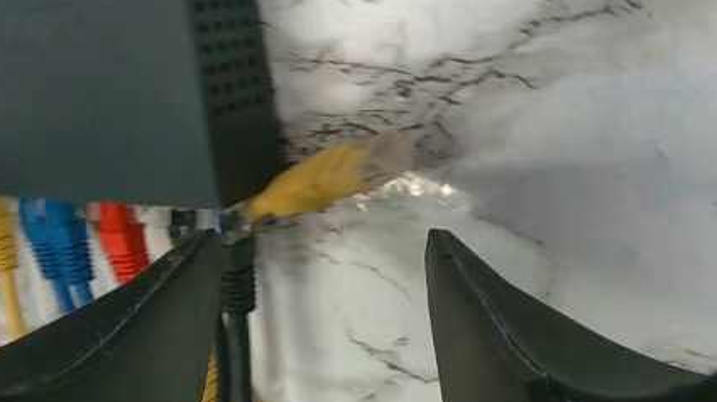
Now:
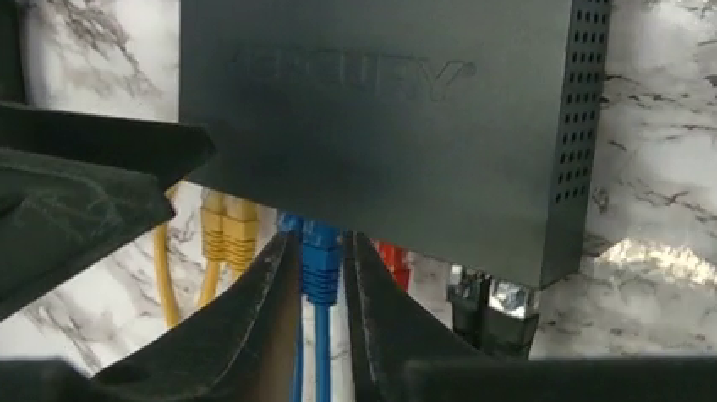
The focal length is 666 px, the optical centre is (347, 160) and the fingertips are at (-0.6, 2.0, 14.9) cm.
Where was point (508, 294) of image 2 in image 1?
[214, 221]
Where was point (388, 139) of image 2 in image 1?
[65, 90]
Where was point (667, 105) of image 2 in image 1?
out of view
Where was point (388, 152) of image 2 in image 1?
[69, 105]
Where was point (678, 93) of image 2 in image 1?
out of view
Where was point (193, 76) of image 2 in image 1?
out of view
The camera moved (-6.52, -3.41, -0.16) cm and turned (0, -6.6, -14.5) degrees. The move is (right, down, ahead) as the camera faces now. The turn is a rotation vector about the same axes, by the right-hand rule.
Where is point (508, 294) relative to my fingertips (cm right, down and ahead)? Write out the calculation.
Match in image 1: (214, 221)
Lens distortion: small
Without the rotation = (214, 221) rotated by (0, 6.6, 14.5) degrees = (281, 195)
Disparity in x = 281 - 508 = -227 px
Pixels from centre = 281 - 347 = -66 px
Depth = (focal length * move right - pixels from centre * move ahead) / disparity = (666 * (-6.52) - (-66) * (-0.16)) / (-227) = (-4342.32 - 10.56) / (-227) = -4352.88 / (-227) = 19.2 cm
Right of the camera = (x - centre x) * depth / focal length = (508 - 347) * 19.2 / 666 = 4.6 cm
Down from the camera = (y - centre y) * depth / focal length = (294 - 160) * 19.2 / 666 = 3.9 cm
Offset = (right, down, depth) - fingertips = (4.6, 3.9, 19.2) - (-0.6, 2.0, 14.9) = (5.2, 1.9, 4.3) cm
Is that point where the fingertips would close? no
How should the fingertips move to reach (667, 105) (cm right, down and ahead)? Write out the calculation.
Match in image 1: out of view, so can't triangulate
Depth by eye: about 16.7 cm
Right of the camera = (x - centre x) * depth / focal length = (667 - 347) * 16.7 / 666 = 8.0 cm
Down from the camera = (y - centre y) * depth / focal length = (105 - 160) * 16.7 / 666 = -1.4 cm
Offset = (right, down, depth) - fingertips = (8.0, -1.4, 16.7) - (-0.6, 2.0, 14.9) = (8.6, -3.4, 1.8) cm
Is that point where the fingertips would close? no
